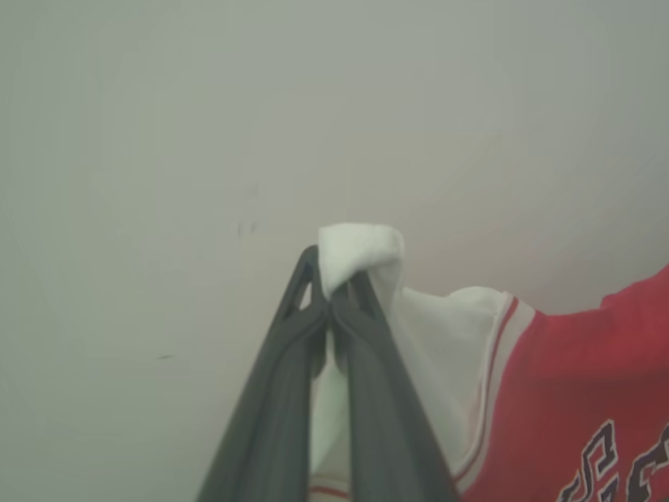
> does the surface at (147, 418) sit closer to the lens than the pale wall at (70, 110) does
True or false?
False.
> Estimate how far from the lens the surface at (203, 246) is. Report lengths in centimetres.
36.4
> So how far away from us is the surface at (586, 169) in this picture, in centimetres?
39.5
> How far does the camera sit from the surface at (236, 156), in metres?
0.346
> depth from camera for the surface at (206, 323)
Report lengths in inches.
15.1
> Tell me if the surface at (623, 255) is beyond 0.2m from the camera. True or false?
True.
